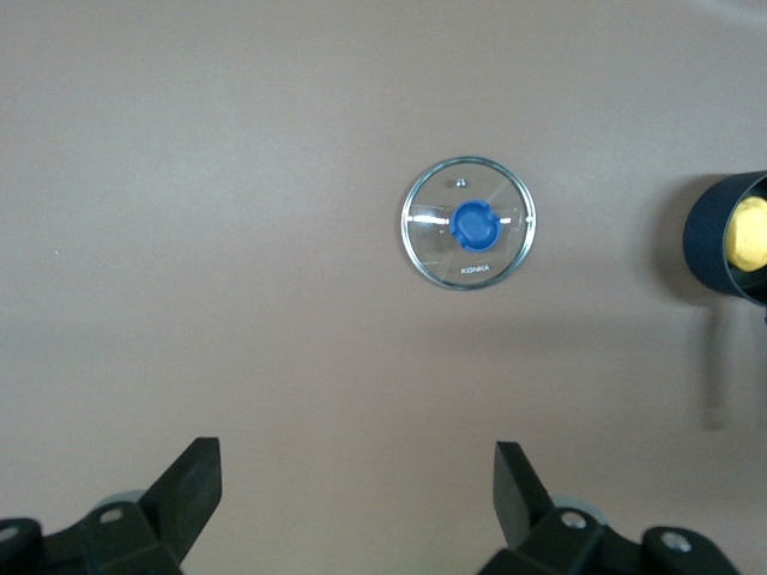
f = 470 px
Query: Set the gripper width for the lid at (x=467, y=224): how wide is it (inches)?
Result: 6.9in.
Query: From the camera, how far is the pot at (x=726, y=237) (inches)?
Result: 22.8in.
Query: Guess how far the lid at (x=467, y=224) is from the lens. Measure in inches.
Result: 21.9in.
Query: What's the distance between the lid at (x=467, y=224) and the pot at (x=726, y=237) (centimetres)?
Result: 33.2cm.
